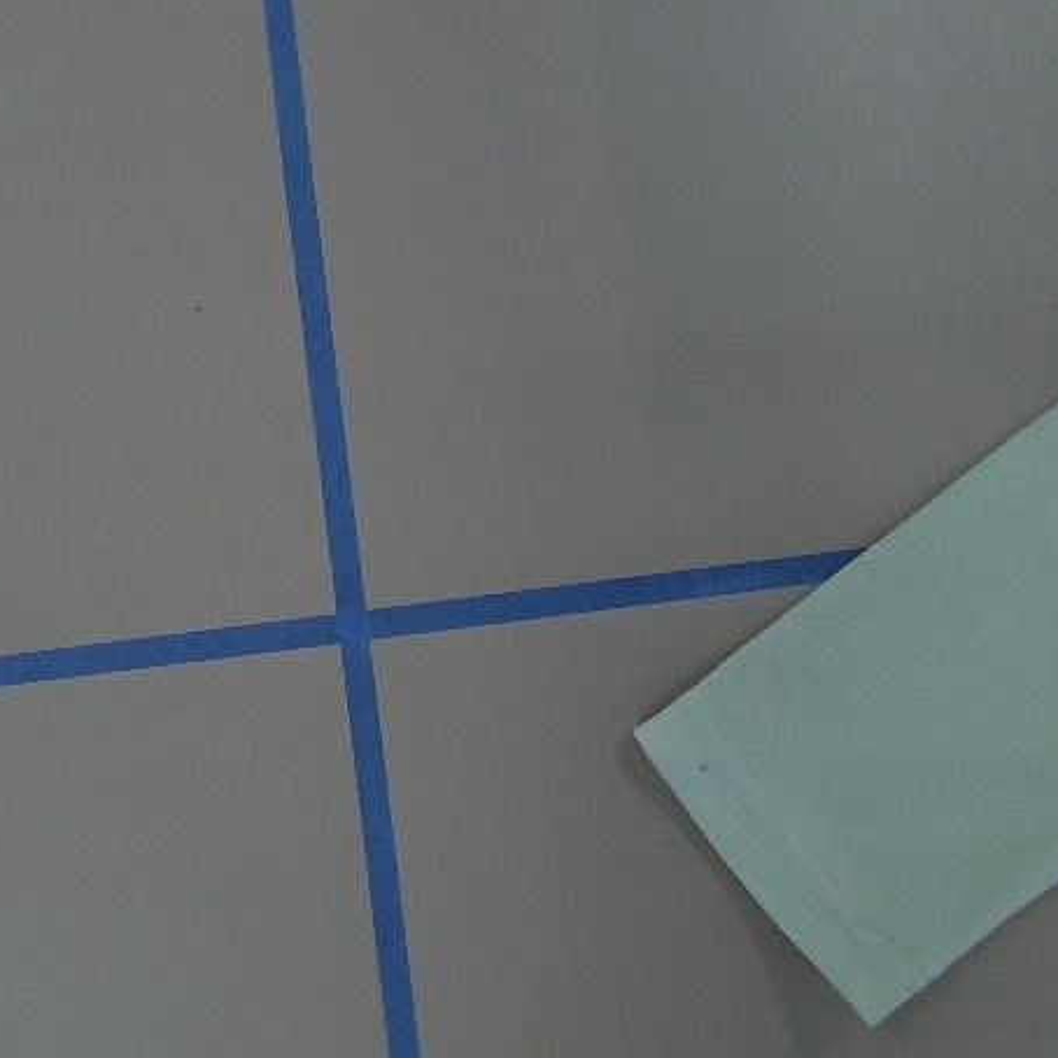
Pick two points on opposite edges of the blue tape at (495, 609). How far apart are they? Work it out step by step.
True span ≈ 16.1 cm
Edge pixels: (372, 624), (844, 565)
Apparent span = sqrt((844 - 372)^2 + (624 - 565)^2) = 476 px
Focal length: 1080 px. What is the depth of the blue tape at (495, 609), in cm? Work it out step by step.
Distance from the camera = focal length * true span / apparent span = 1080 * 16.1 / 476 = 36.5 cm
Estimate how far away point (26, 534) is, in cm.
36.1
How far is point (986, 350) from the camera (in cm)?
37.5
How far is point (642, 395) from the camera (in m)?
0.37
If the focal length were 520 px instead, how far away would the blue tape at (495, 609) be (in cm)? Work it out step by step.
Distance from the camera = focal length * true span / apparent span = 520 * 16.1 / 476 = 17.6 cm
